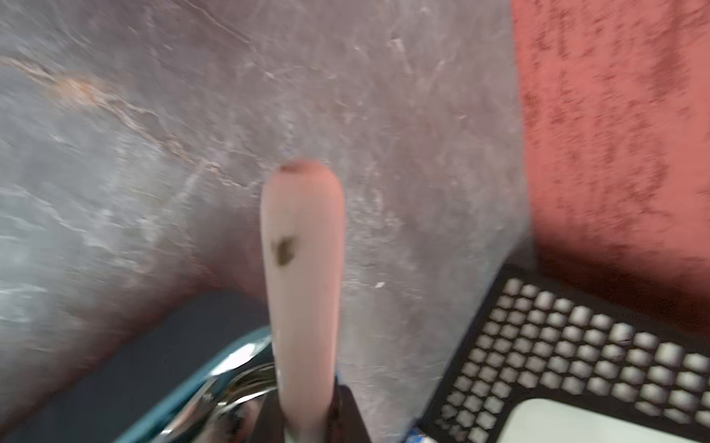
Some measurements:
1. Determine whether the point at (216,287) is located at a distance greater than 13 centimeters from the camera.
yes
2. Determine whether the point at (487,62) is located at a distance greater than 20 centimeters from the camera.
yes
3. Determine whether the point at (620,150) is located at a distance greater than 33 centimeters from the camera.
yes
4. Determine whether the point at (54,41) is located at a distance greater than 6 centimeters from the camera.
yes
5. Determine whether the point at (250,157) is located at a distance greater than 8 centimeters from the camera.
yes
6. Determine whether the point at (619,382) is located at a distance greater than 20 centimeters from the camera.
yes
